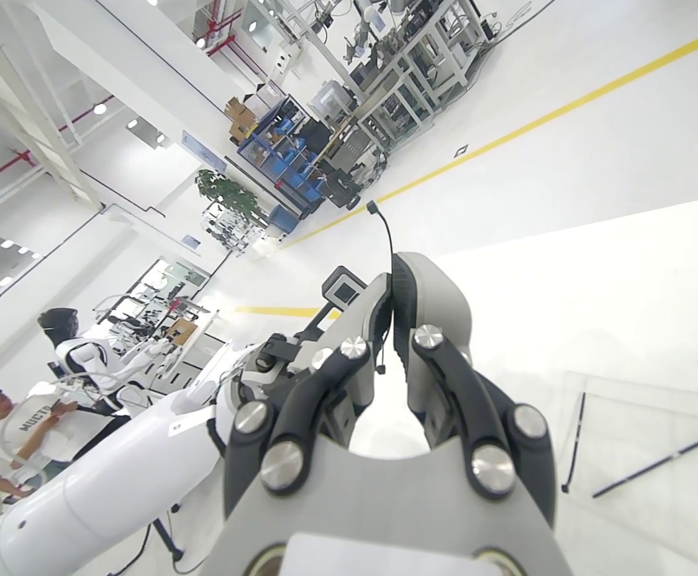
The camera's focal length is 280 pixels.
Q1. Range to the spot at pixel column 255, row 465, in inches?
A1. Estimated at 3 in.

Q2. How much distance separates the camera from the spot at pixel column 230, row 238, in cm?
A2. 639 cm, roughly.

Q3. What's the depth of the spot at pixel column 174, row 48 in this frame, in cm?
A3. The depth is 424 cm.

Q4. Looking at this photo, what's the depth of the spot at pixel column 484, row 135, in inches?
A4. 83 in, roughly.

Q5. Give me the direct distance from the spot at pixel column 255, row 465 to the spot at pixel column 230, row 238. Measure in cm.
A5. Roughly 688 cm.

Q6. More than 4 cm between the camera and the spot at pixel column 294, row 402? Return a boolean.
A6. true

